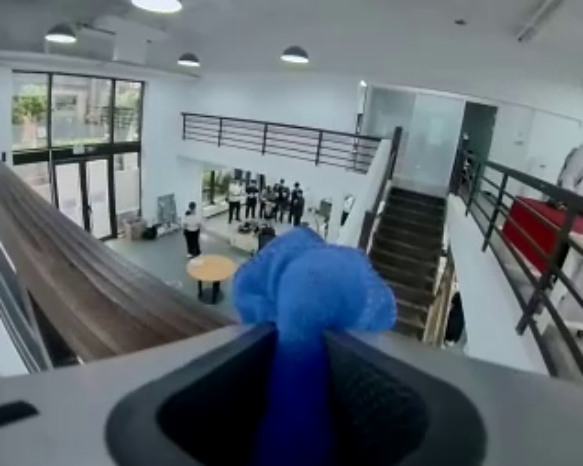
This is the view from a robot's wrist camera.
The spot at pixel (x=530, y=136) has a depth from the camera of 4.32 m.
Taking depth into account, the spot at pixel (x=398, y=250) and the spot at pixel (x=530, y=136) are 3.64 m apart.
Measured from the camera, the spot at pixel (x=398, y=250) is 4.90 m away.
